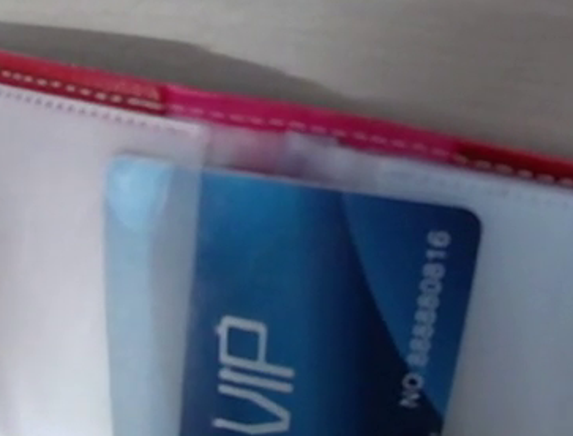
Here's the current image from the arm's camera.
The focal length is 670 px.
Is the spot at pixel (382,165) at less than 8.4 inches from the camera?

yes

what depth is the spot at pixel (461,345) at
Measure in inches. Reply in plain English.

Looks like 3.7 inches.

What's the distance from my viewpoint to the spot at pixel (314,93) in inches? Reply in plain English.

It's roughly 3.7 inches from the lens.

